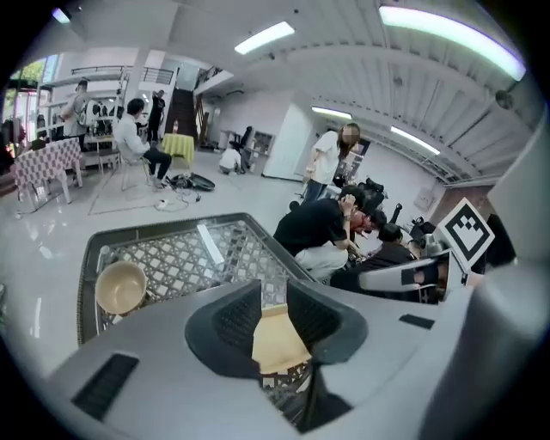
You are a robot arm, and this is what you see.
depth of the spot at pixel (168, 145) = 6.1 ft.
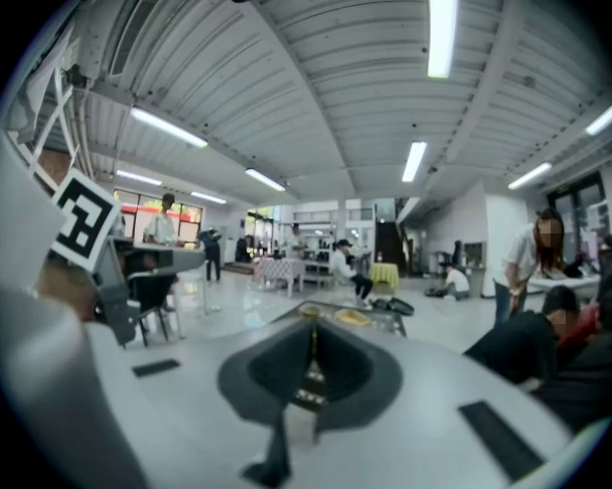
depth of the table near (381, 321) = 2.2 ft.
